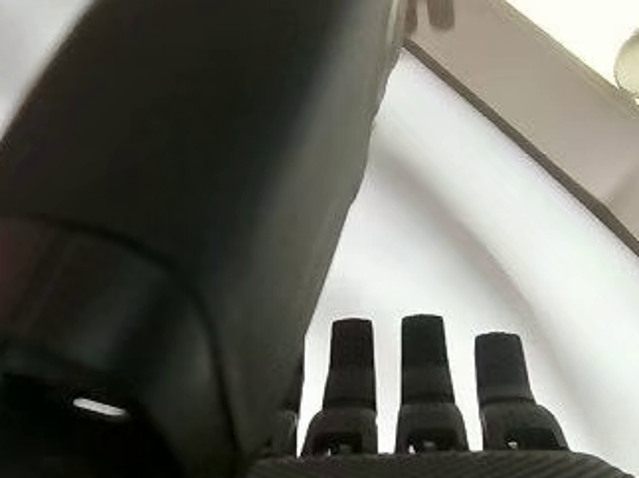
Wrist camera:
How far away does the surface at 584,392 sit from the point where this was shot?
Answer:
It's 36.1 cm away.
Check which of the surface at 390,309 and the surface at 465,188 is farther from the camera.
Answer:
The surface at 465,188 is further.
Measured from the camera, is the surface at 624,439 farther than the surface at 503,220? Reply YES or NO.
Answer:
NO
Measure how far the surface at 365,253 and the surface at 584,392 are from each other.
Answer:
Approximately 16.3 cm.
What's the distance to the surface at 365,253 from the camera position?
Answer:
38.6 cm, roughly.
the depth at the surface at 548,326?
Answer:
I'd estimate 37.8 cm.
